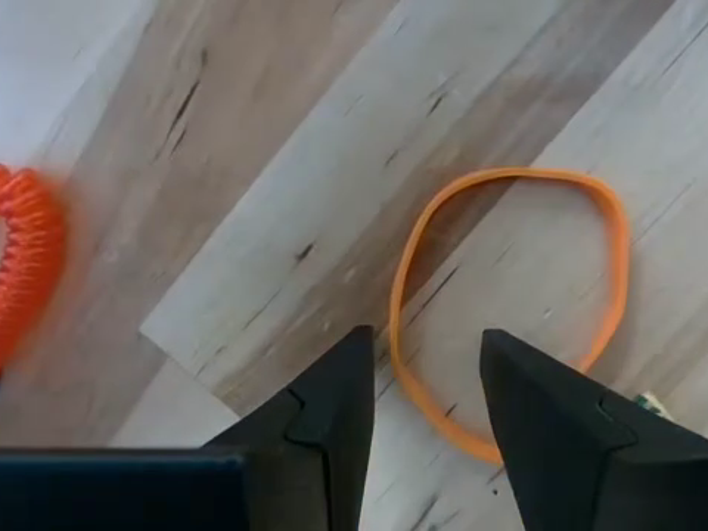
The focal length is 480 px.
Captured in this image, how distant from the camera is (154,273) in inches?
4.39

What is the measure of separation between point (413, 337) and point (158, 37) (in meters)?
0.085

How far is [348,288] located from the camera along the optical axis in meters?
0.106

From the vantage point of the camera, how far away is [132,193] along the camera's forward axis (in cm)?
11.0

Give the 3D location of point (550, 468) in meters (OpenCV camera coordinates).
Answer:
(0.029, 0.030, 0.068)

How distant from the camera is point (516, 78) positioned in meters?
0.096

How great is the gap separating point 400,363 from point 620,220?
0.055 meters

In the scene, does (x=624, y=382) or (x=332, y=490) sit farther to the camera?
(x=624, y=382)

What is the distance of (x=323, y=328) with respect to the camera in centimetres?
10.8

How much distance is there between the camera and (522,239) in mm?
100

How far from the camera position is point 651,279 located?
0.318 ft

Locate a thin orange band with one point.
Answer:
(512, 295)

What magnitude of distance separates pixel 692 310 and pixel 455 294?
0.050 metres

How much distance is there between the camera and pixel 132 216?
110mm

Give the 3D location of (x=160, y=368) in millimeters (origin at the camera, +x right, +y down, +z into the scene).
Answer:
(-45, 24, 114)

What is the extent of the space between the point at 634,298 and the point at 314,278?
0.226 feet

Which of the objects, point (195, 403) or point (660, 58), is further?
point (195, 403)
